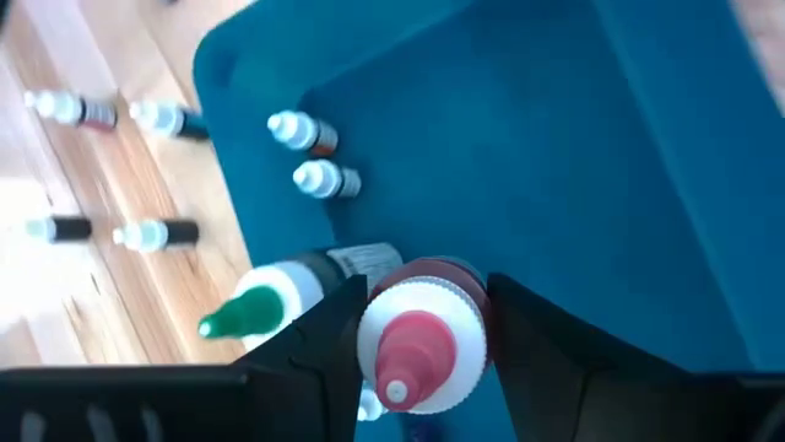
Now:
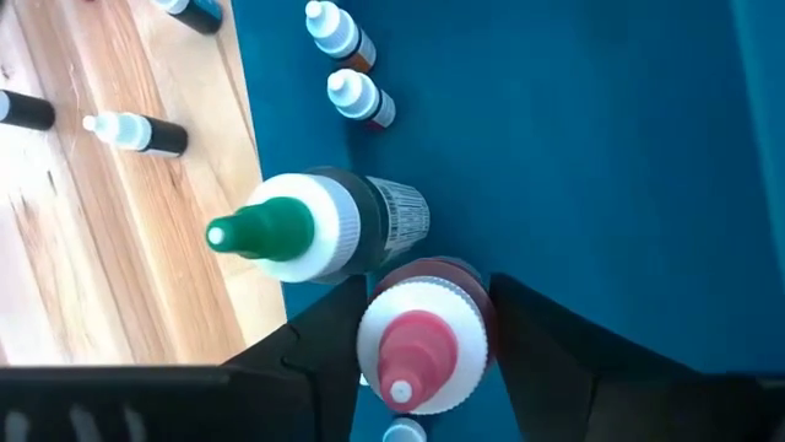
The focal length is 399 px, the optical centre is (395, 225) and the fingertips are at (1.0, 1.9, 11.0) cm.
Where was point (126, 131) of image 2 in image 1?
[148, 237]
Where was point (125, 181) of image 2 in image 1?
[153, 274]
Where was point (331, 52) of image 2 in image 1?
[297, 147]
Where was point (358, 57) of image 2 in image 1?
[319, 147]
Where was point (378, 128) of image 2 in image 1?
[348, 198]
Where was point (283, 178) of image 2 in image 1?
[258, 271]
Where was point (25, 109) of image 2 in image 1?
[67, 229]
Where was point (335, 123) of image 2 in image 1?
[311, 203]
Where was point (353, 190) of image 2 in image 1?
[312, 270]
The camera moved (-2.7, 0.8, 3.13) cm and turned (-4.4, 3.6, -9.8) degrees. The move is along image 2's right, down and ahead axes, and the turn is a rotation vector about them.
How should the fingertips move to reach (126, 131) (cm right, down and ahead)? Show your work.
Match in image 1: (148, 237)
Lens distortion: small
With the camera's turn undone = (148, 237) rotated by (4.4, -3.6, 9.8) degrees = (115, 160)
Shift in y = 160 - 131 = 29 px
Pixels from centre = 160 - 225 = -65 px
Depth = (focal length × move down - pixels from centre × move ahead) / shift = (399 × 0.8 - (-65) × 3.13) / 29 = (319.2 - (-203.45)) / 29 = 522.65 / 29 = 18.0 cm
Right of the camera ≈ -12.3 cm
Down from the camera ≈ -4.3 cm
Offset = (right, down, depth) - fingertips = (-12.3, -4.3, 18.0) - (1.0, 1.9, 11.0) = (-13.3, -6.2, 7.0) cm
Between the fingers? no
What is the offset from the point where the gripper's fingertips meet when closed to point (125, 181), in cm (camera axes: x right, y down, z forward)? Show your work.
Match in image 1: (153, 274)
Lens distortion: small
With the camera's turn undone = (153, 274) rotated by (4.4, -3.6, 9.8) degrees = (116, 199)
Shift in y = 199 - 181 = 18 px
Pixels from centre = 199 - 225 = -26 px
Depth = (focal length × move down - pixels from centre × move ahead) / shift = (399 × 0.8 - (-26) × 3.13) / 18 = (319.2 - (-81.38)) / 18 = 400.58 / 18 = 22.3 cm
Right of the camera ≈ -15.3 cm
Down from the camera ≈ -2.5 cm
Offset = (right, down, depth) - fingertips = (-15.3, -2.5, 22.3) - (1.0, 1.9, 11.0) = (-16.3, -4.4, 11.3) cm
Between the fingers? no
